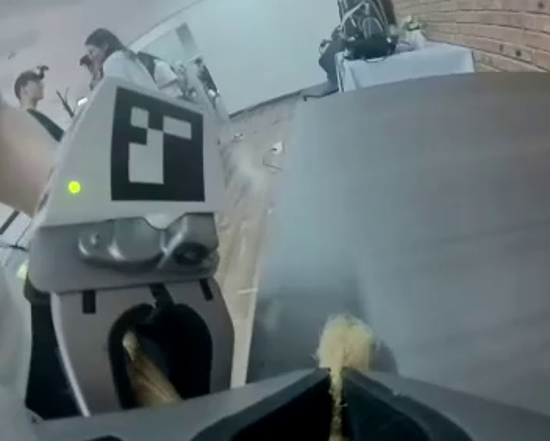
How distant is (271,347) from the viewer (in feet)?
0.54

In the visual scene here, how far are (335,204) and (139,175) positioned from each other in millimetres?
195

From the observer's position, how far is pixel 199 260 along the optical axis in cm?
13.5

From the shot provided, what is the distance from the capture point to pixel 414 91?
443 mm

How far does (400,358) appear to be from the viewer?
0.389 feet

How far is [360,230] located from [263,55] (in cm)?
436.6

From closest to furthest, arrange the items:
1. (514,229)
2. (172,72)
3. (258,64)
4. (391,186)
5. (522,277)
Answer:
(522,277) → (514,229) → (391,186) → (172,72) → (258,64)

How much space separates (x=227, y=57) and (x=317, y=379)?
468.4 centimetres

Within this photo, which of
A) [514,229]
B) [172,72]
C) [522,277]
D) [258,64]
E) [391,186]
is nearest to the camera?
[522,277]

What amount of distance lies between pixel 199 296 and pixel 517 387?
206mm

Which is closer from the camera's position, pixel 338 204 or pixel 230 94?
pixel 338 204

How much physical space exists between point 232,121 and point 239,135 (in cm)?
105.4

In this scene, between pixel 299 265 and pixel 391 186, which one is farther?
pixel 391 186

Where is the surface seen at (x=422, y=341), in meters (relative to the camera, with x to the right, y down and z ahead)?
(0.093, 0.078, 0.119)

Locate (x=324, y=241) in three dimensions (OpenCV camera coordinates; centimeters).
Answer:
(4.6, 2.0, 22.0)

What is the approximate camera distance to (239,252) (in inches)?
60.05

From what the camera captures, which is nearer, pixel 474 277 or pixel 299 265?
pixel 474 277

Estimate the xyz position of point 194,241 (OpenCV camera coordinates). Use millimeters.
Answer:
(-42, 10, 124)

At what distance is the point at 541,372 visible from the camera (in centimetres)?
6.5

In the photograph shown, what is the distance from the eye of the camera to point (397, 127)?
1.106ft

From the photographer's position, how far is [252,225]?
5.528 ft

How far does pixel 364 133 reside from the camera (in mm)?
356
